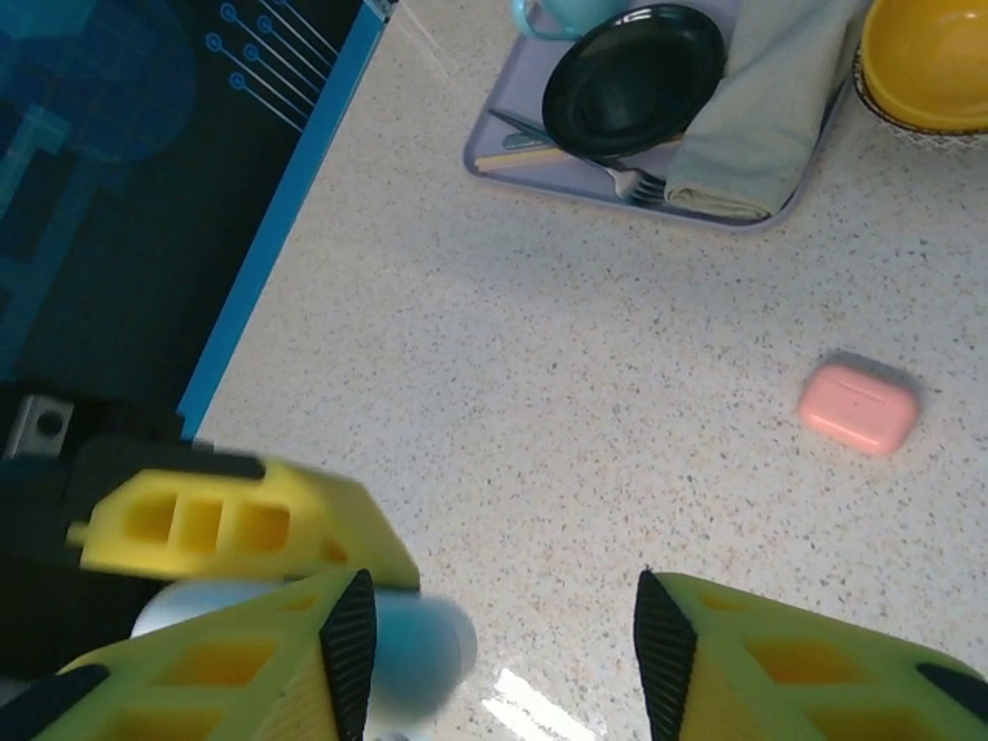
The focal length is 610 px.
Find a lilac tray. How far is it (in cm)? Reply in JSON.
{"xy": [516, 93], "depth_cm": 57.2}
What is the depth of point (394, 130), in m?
0.66
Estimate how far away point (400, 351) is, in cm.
56.5
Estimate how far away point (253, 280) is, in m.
0.72
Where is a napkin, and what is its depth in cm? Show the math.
Position in the image: (738, 162)
Opposite edges: (721, 82), (820, 126)
Size in the image = √((820 - 721)² + (126 - 82)²) = 108 px
True size ≈ 7.8 cm
Distance = focal length × true size / size in the image = 610 × 7.8 / 108 = 44.1 cm
